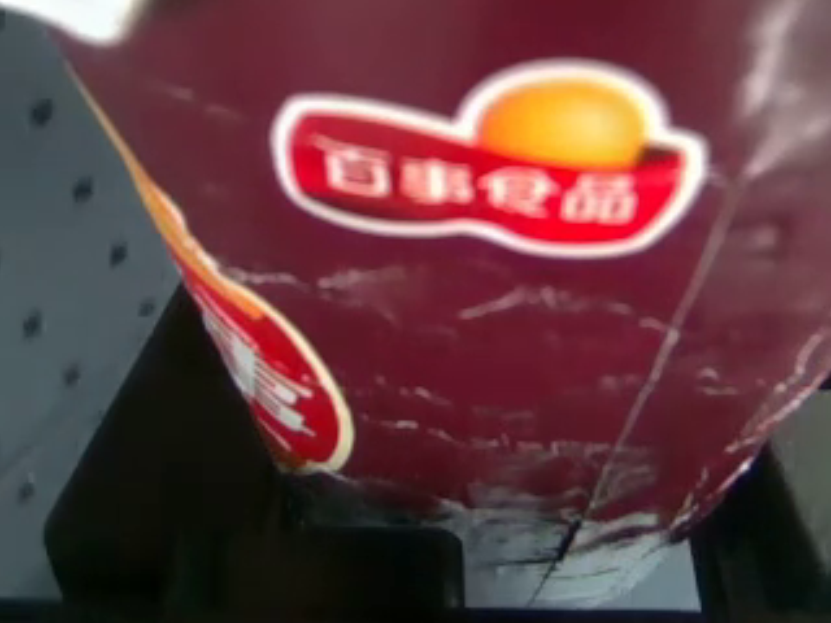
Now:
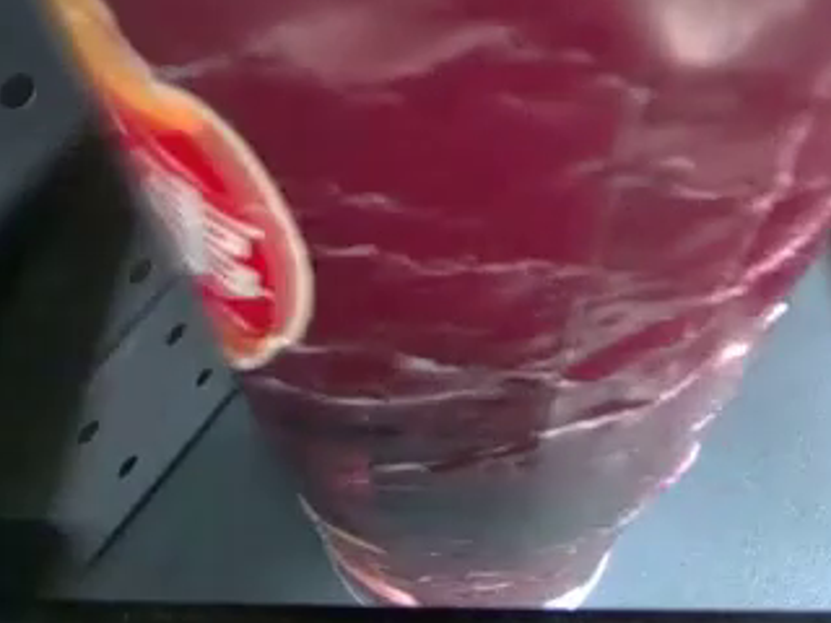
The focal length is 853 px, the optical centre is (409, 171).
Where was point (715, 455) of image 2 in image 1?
hidden
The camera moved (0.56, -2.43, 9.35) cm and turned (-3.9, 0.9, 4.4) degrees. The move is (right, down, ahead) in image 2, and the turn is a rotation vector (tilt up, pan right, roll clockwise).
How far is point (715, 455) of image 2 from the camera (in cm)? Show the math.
Match in image 1: hidden, so can't triangulate
Estimated depth ≈ 19.7 cm
